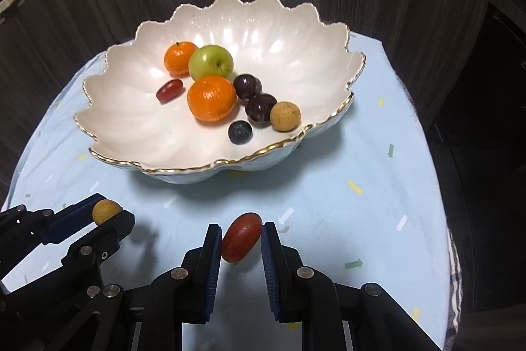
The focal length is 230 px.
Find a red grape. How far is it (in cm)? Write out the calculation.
Location: (241, 236)
Endpoints: (227, 228), (254, 245)
Size in the image = sqrt((254 - 227)^2 + (245 - 228)^2) = 32 px
Real size: about 1.7 cm
Distance = focal length * real size / size in the image = 230 * 1.7 / 32 = 12.2 cm
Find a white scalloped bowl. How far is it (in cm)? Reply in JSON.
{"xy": [119, 134], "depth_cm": 20.2}
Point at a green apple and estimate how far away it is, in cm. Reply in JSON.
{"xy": [211, 62], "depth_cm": 21.3}
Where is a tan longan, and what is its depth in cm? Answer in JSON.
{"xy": [105, 212], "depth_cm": 13.2}
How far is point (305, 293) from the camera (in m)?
0.07
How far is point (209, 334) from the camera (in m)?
0.13
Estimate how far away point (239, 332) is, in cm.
13.0
